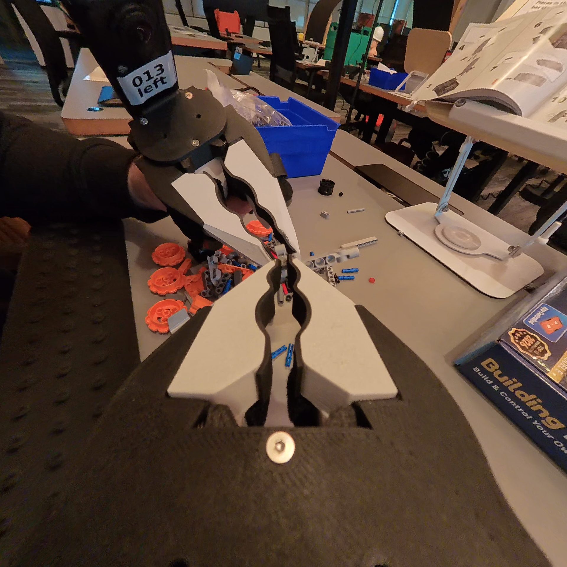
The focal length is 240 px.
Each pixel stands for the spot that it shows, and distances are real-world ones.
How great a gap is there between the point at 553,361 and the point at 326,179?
0.466 meters

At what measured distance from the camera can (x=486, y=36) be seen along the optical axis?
1.105 ft

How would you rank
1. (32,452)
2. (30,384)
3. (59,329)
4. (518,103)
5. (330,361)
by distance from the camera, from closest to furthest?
(330,361), (32,452), (30,384), (59,329), (518,103)

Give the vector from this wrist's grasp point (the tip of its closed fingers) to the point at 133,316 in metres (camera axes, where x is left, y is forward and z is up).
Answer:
(0.158, 0.097, -0.050)

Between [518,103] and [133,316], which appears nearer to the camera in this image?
[133,316]

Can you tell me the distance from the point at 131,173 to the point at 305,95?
2630 millimetres

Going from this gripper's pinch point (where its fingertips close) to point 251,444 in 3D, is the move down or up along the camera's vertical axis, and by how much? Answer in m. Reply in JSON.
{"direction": "down", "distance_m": 0.049}

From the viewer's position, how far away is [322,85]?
2391 millimetres

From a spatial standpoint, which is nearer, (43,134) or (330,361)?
(330,361)

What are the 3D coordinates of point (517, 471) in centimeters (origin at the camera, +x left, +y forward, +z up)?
(-19.2, 19.6, -15.5)

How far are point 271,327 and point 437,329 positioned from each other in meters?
0.200

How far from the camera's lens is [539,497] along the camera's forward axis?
18.5 centimetres

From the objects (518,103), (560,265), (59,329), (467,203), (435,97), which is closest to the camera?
(59,329)

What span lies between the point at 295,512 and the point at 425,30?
2372 millimetres

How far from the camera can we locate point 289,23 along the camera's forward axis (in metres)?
1.876

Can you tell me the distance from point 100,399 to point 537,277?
1.874 ft

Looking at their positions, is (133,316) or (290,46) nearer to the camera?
(133,316)

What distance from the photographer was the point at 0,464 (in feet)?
0.493

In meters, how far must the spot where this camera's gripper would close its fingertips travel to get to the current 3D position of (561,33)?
0.422

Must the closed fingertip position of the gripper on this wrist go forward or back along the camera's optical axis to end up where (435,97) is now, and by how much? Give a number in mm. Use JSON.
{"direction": "forward", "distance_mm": 189}

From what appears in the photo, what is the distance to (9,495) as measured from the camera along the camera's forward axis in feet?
0.464

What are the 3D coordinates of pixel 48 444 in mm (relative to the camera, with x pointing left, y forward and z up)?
(158, 160, -108)

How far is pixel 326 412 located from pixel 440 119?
450 millimetres

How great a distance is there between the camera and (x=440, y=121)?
0.352m

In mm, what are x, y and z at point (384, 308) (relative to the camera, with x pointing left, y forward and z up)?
(-126, 298, -31)

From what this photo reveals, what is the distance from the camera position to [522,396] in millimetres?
204

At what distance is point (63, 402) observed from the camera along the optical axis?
0.579ft
